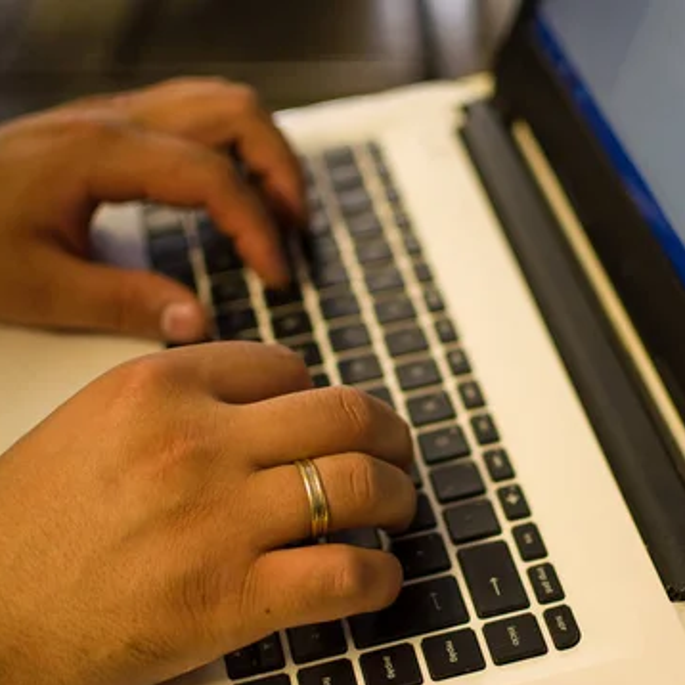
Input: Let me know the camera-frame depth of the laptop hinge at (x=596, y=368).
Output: 60.9 centimeters
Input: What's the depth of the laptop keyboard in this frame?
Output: 58.9 centimeters
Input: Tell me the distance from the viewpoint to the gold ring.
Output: 53.2 centimeters
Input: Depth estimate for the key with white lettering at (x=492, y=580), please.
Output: 54.8 centimeters
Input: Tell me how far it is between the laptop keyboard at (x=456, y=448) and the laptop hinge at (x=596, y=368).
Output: 5.8 centimeters
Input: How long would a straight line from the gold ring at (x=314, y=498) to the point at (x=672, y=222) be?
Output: 15.5 centimeters
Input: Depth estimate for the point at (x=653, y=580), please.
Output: 54.9 centimeters
